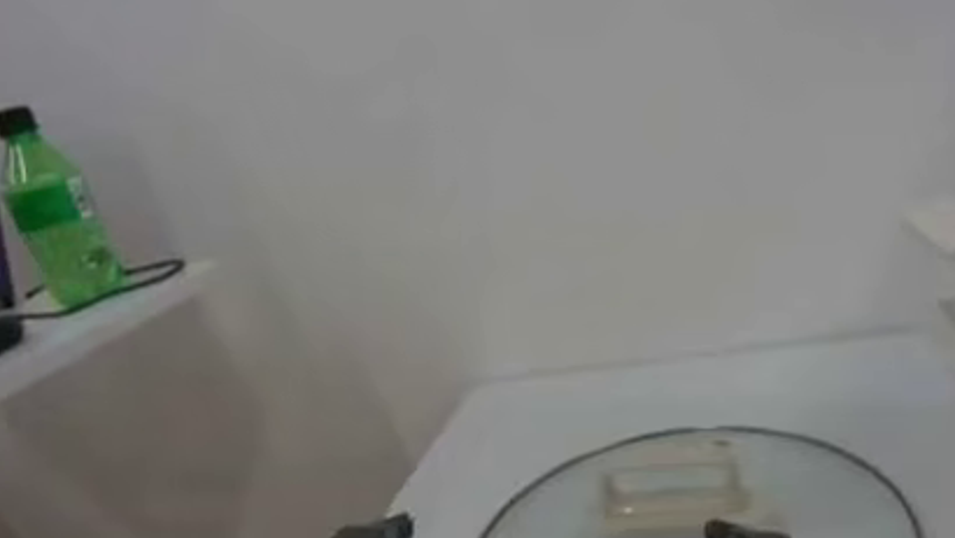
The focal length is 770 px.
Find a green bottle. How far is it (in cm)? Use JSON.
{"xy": [47, 199], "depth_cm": 62.5}
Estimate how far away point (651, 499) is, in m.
0.489
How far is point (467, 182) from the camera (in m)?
0.751
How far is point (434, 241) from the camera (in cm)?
78.5
